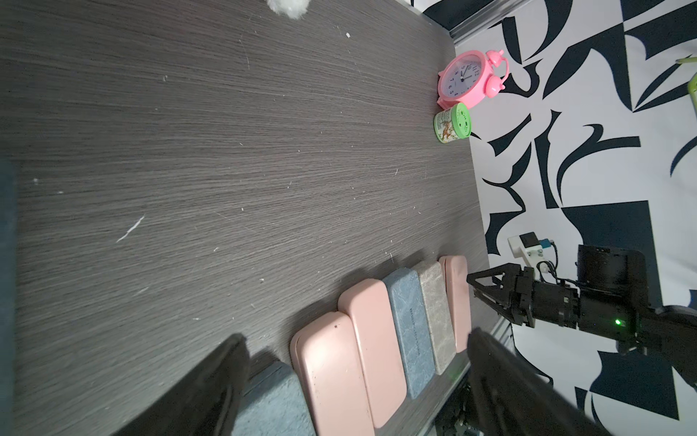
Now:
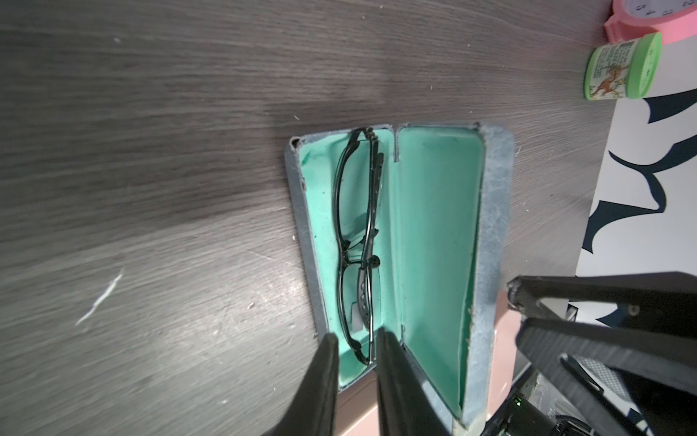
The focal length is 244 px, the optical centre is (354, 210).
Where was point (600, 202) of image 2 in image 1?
[490, 215]
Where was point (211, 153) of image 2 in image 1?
[195, 158]
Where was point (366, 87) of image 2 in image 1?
[280, 131]
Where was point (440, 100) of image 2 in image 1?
[328, 139]
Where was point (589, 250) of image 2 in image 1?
[497, 253]
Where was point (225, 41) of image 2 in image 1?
[203, 109]
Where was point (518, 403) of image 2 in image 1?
[470, 389]
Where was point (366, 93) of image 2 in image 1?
[281, 133]
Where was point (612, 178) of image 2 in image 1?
[490, 196]
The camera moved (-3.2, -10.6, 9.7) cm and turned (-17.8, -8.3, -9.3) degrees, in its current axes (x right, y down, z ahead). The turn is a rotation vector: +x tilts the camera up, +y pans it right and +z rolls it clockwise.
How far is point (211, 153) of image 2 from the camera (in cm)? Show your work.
Same point in image 1: (195, 158)
Lens distortion: small
Corrected for the turn = (195, 158) rotated by (17.8, 8.3, 9.3) degrees = (241, 54)
Shift in y = 54 - 153 = -99 px
Pixels from centre = 54 - 210 = -156 px
Depth = (focal length * move down - pixels from centre * move ahead) / shift = (244 * (-10.6) - (-156) * 9.7) / (-99) = (-2586.4 - (-1513.2)) / (-99) = -1073.2 / (-99) = 10.8 cm
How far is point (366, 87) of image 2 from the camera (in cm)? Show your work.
Same point in image 1: (280, 131)
Lens distortion: small, but non-square pixels can throw off triangulation
Depth: about 14.7 cm
